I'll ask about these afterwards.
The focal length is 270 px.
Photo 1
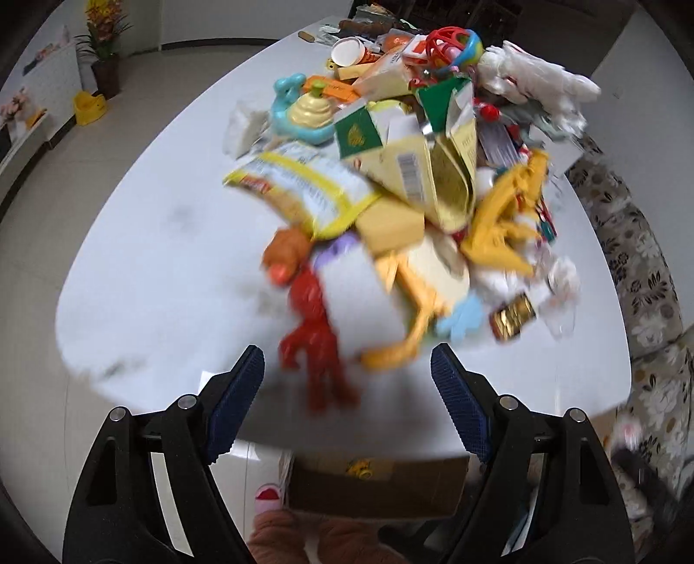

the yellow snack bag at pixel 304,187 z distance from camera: 17 cm
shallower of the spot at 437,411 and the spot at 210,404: The spot at 210,404
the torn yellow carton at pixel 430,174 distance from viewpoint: 15 cm
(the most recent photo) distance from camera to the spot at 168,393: 12 cm
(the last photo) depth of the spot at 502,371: 19 cm
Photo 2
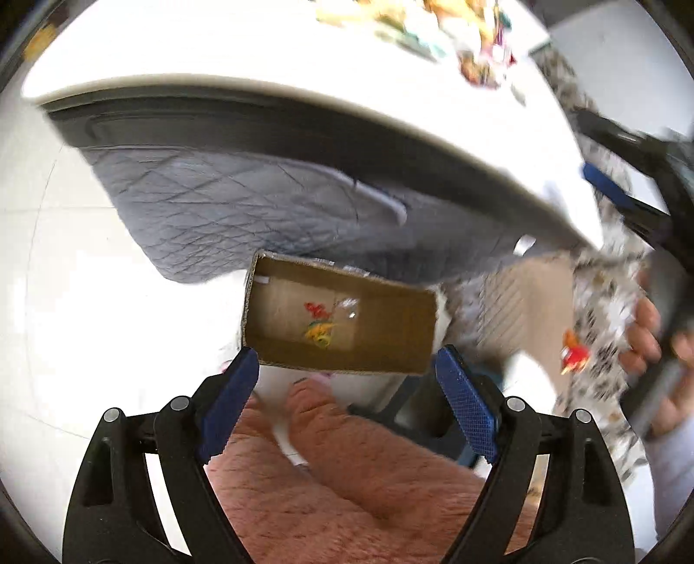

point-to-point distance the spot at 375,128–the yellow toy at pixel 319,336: 75 cm
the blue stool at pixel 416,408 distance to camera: 78 cm
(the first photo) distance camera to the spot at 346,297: 14 cm
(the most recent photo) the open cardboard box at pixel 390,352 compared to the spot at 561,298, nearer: The open cardboard box at pixel 390,352
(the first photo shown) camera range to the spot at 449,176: 15 cm
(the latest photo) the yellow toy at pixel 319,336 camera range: 83 cm
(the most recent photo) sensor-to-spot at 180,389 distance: 64 cm
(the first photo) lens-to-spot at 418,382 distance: 17 cm
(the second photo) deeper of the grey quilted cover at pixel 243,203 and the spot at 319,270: The spot at 319,270
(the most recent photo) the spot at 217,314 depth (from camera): 73 cm
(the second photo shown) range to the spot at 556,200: 22 cm
